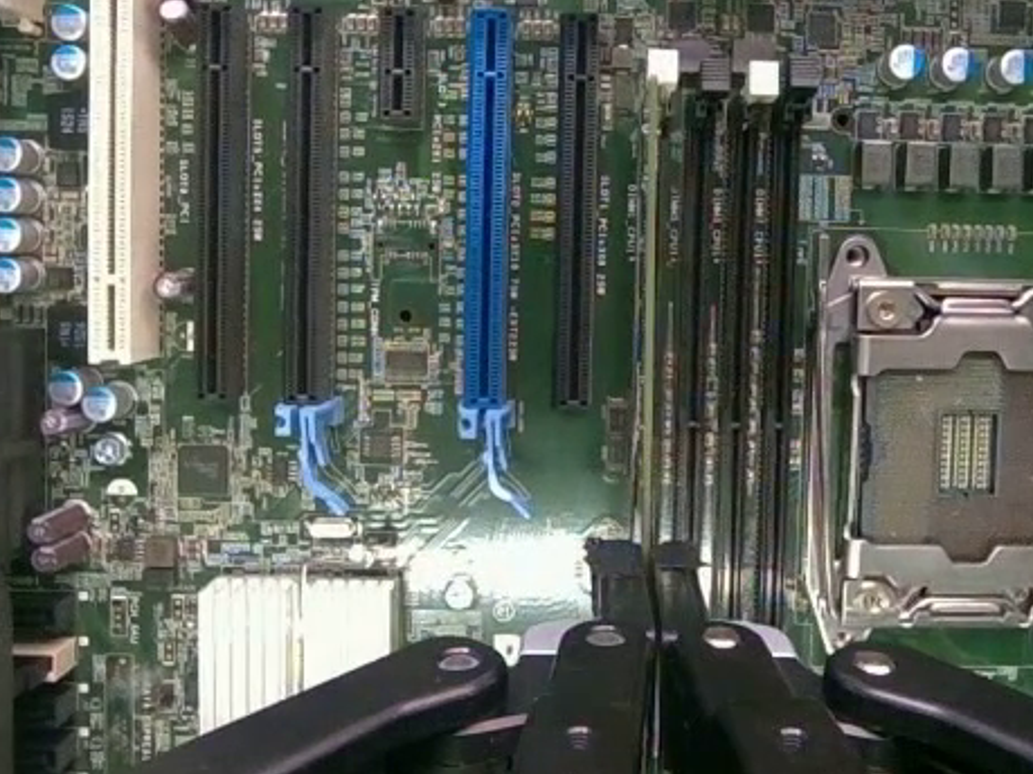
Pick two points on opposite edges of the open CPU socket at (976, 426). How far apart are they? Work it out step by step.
Real size ≈ 8.3 cm
Endpoints: (968, 625), (982, 281)
Apparent size = √((982 - 968)² + (625 - 281)²) = 344 px
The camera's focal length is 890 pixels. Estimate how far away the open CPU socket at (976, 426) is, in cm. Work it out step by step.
Distance from the camera = focal length · real size / apparent size = 890 · 8.3 / 344 = 21.5 cm
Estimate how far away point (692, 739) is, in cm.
9.8
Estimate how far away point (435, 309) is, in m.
0.211
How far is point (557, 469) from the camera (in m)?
0.213
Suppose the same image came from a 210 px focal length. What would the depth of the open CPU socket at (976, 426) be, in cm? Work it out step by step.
Distance from the camera = focal length · real size / apparent size = 210 · 8.3 / 344 = 5.1 cm
